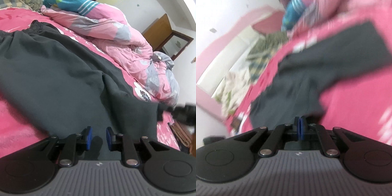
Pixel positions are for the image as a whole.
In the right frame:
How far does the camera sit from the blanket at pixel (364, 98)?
Maybe 181 mm.
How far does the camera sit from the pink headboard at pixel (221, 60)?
Maybe 859 mm.
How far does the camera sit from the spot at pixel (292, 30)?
Maybe 774 mm.
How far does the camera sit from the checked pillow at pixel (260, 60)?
Maybe 886 mm.
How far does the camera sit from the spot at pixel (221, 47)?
Maybe 866 mm.
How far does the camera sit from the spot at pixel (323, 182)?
Maybe 37 mm.
